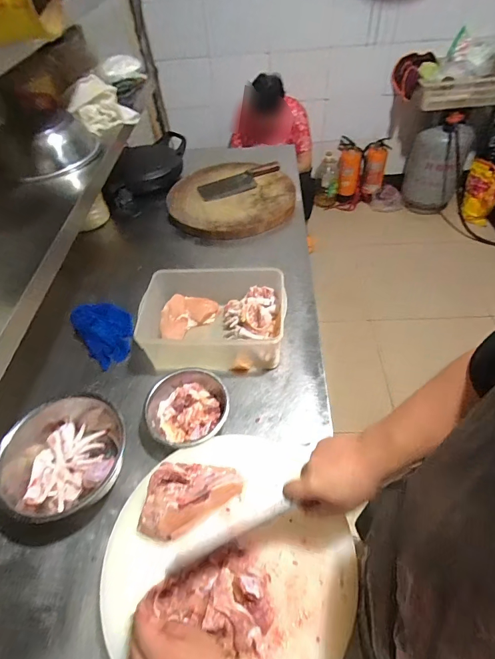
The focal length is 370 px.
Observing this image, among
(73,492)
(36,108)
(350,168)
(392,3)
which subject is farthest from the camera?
(350,168)

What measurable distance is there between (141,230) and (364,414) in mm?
1362

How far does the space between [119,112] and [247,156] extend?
1.648 feet

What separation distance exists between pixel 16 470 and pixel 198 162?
1140 mm

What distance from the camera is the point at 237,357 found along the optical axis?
79.9 cm

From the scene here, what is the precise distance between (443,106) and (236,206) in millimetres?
1460

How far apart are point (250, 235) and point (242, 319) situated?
388mm

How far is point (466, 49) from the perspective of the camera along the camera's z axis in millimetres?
1845

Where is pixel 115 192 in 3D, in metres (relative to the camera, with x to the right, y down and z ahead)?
(-0.441, -0.460, 1.239)

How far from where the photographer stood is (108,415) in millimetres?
729

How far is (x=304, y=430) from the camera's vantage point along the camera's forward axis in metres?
0.731

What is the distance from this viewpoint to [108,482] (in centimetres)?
65.4

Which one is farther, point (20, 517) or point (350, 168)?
point (350, 168)

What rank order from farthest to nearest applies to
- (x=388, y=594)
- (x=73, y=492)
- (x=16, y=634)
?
(x=73, y=492) > (x=16, y=634) > (x=388, y=594)

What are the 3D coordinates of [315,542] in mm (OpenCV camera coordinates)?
(102, 318, 563)

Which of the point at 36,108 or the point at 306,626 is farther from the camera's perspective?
the point at 36,108

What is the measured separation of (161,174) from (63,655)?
1247 millimetres

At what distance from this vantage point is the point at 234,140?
210.7 centimetres

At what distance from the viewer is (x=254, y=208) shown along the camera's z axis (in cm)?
115.7

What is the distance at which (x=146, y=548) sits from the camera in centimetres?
58.4

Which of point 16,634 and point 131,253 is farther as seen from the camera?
point 131,253

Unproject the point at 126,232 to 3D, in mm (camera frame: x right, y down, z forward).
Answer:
(-394, -317, 1207)

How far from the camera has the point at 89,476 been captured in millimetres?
680
